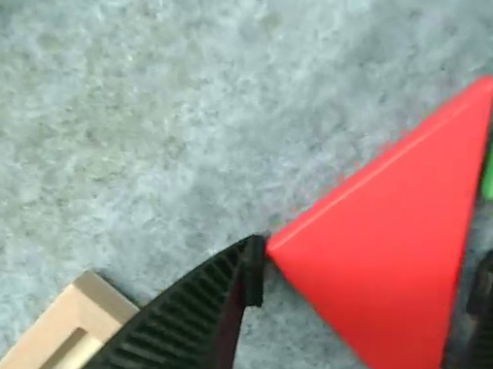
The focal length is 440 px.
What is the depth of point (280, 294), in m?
0.124
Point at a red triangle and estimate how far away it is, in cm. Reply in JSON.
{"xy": [371, 255], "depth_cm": 10.2}
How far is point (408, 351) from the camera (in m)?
0.111
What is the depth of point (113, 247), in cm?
12.5
